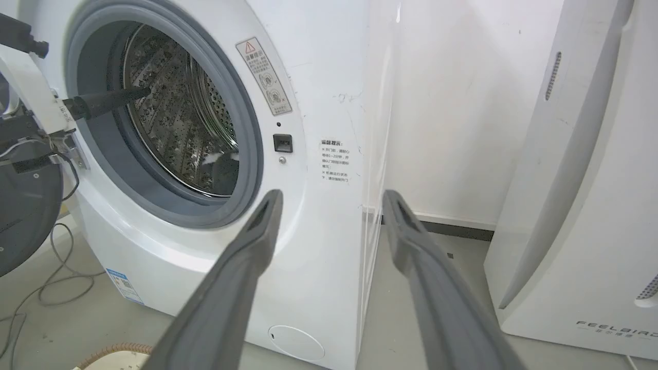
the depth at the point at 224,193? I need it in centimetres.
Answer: 51.0 cm.
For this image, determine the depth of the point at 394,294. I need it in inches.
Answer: 26.2 in.
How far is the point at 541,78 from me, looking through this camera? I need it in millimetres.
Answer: 588 mm.
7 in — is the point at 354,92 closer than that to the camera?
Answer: Nope.
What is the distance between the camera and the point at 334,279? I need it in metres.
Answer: 0.361 m.
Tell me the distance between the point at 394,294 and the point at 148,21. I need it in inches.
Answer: 28.5 in.
